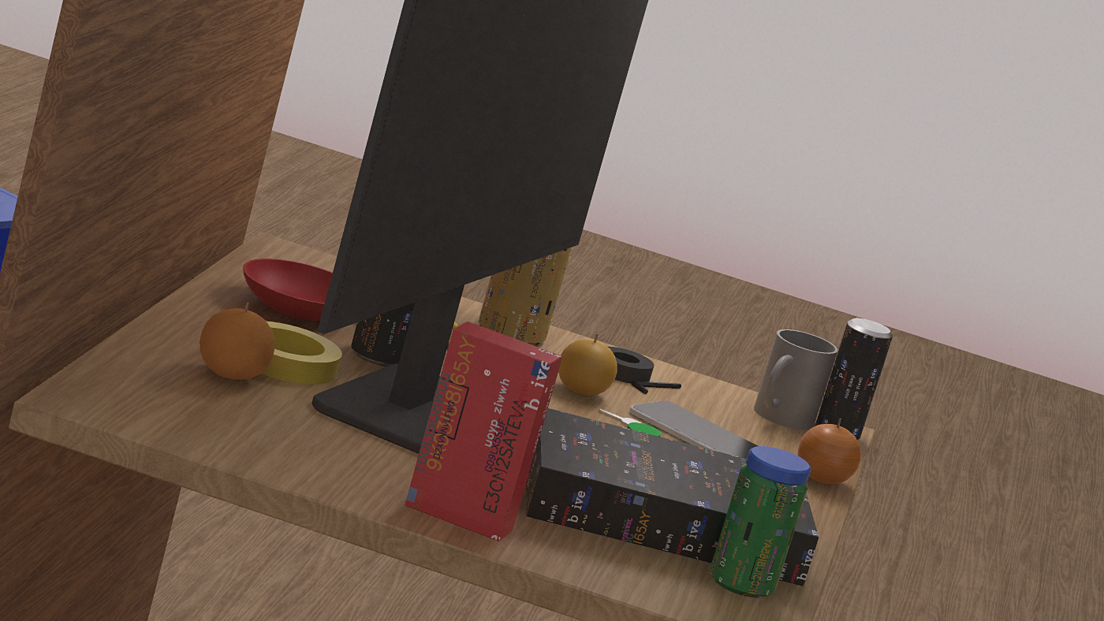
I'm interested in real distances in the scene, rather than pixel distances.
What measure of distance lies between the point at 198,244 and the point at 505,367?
0.716 m

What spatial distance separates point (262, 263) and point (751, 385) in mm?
3622

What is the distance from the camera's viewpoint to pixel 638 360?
3.352m

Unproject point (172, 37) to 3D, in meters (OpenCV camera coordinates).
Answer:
(-0.379, -0.273, 2.943)

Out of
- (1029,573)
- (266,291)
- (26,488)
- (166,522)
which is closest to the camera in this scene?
(26,488)

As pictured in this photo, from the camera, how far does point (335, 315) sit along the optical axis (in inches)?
106.58

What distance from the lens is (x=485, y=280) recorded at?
7.038 m

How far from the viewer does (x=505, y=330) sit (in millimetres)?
3335

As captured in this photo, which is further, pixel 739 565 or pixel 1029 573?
pixel 1029 573

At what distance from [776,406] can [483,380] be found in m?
0.682

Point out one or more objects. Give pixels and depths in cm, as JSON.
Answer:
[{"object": "phone", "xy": [691, 428], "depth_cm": 319.6}, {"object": "monitor", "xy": [470, 175], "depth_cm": 288.7}]

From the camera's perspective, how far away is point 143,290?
313.9 centimetres

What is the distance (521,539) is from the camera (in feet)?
9.044

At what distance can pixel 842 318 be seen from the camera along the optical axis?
24.947 ft

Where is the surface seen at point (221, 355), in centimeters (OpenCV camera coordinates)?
(-32.8, 4.4, 292.9)

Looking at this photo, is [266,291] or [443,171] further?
[266,291]

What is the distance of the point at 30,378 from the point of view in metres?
2.835

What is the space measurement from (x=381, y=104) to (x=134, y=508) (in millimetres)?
929
